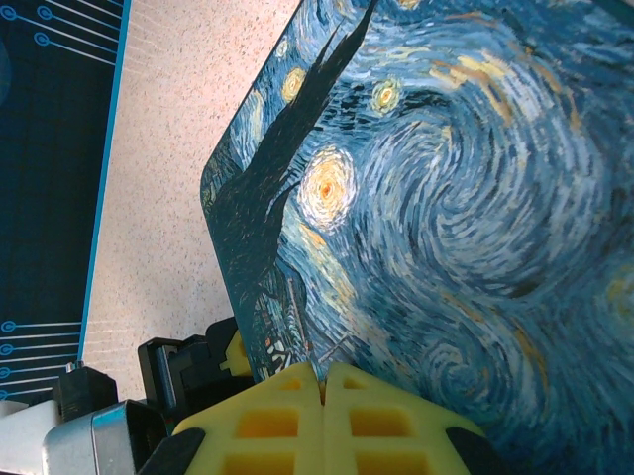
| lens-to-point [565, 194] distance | 6.4 cm. |
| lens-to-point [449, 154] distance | 8.1 cm. |
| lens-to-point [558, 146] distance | 6.5 cm. |
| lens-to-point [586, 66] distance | 6.3 cm. |
